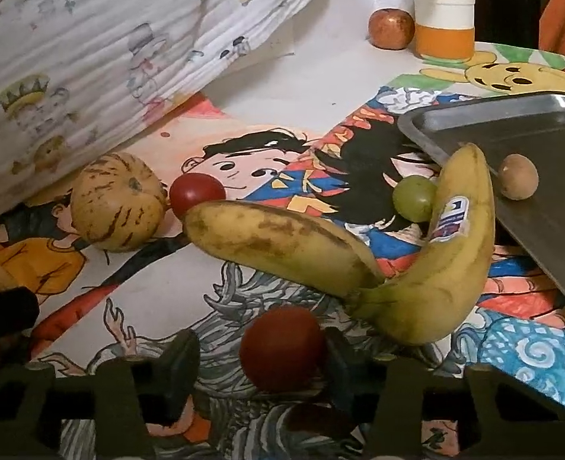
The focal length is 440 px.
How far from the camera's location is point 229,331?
0.593 feet

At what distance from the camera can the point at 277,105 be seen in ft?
1.346

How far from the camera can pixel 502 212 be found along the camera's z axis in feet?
0.712

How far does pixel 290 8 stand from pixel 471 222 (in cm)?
33.9

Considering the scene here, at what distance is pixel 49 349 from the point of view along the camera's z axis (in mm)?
179

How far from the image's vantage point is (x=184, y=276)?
0.211 meters

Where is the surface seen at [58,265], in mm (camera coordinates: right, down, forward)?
(-129, 20, 232)

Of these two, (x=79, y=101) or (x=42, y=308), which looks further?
(x=79, y=101)

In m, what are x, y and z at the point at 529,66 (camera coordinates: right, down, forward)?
(0.313, -0.204, 0.468)

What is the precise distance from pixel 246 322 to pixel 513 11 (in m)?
0.792

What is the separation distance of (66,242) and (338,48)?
44.9 centimetres

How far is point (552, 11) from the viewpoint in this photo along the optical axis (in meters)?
0.618

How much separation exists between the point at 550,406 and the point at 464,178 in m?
0.148

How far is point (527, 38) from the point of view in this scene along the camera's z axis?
2.235 feet

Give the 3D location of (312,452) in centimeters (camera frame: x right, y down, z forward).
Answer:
(1.0, 7.2, 13.1)

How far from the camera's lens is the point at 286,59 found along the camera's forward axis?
0.483 meters

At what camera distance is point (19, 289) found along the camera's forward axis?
158 millimetres

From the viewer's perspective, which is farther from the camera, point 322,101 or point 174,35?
point 322,101

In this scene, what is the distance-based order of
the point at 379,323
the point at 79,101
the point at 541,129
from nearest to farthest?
the point at 379,323
the point at 79,101
the point at 541,129

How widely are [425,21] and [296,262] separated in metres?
0.444

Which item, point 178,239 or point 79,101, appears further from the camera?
point 79,101

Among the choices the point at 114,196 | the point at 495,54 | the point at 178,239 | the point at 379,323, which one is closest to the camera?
the point at 379,323

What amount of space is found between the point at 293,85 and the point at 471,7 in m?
0.258
